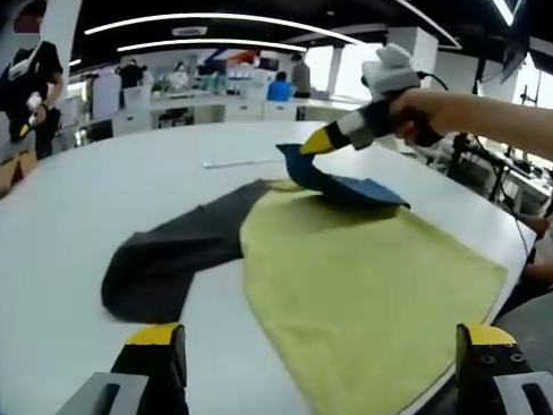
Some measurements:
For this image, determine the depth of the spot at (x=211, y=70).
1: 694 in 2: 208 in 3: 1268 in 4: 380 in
2
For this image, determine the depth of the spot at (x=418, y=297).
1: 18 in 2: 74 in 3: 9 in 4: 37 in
3
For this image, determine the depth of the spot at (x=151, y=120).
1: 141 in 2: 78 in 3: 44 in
2
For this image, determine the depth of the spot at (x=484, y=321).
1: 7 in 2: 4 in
1
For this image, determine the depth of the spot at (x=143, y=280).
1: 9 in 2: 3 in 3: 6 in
1
